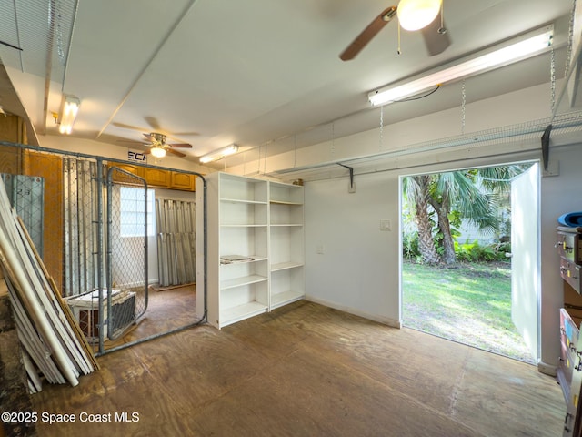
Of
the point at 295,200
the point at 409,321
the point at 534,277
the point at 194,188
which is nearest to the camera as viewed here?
the point at 534,277

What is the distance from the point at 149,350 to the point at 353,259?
9.31 feet

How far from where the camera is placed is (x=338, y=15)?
1.46 meters

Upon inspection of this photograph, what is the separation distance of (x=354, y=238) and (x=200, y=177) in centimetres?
242

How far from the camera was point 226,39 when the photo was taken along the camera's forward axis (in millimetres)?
1655

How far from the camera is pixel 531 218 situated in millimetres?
2332

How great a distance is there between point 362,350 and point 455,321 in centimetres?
173

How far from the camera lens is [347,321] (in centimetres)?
314

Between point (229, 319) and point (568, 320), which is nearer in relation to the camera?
point (568, 320)

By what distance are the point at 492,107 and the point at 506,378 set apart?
8.71 ft

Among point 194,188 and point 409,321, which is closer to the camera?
point 409,321

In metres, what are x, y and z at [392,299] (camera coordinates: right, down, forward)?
(1.39, 1.12, 3.02)

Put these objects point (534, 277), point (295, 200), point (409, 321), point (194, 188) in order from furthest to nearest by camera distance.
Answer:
point (194, 188), point (295, 200), point (409, 321), point (534, 277)

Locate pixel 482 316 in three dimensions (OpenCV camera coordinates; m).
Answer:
(2.88, 1.47, 3.30)

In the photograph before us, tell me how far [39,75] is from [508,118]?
4577mm

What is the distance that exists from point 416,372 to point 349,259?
163cm

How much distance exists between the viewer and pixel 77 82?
2156 millimetres

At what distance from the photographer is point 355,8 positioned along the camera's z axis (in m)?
1.41

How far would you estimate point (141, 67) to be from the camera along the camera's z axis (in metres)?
1.97

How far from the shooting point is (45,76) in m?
2.08

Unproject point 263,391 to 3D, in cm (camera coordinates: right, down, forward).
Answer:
(-23, 145, 185)

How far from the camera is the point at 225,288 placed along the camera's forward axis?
9.73 ft

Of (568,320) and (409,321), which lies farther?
(409,321)
